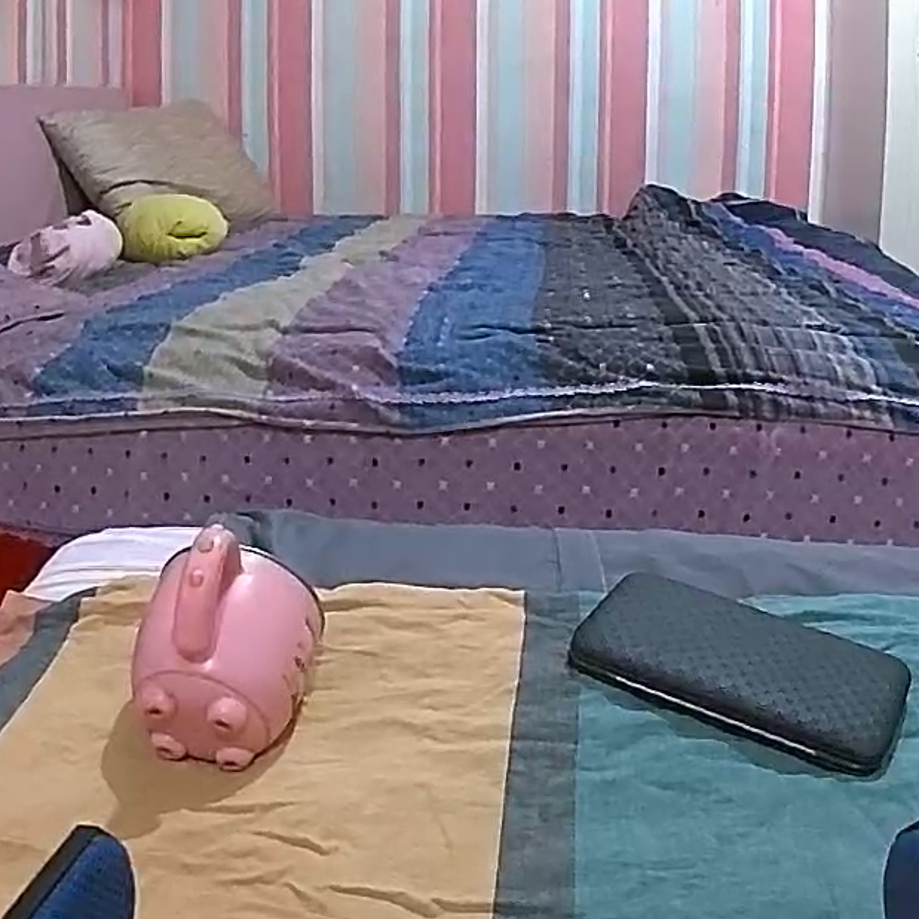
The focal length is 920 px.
If you stood in front of the camera looking at it, would the pink pig-shaped pot seen at (226,642) be on your left?
no
Drag the black textured case seen at (763,674) horizontally toward the nearest side edge of the frame. Which of its sides is at the front, left or right?
right
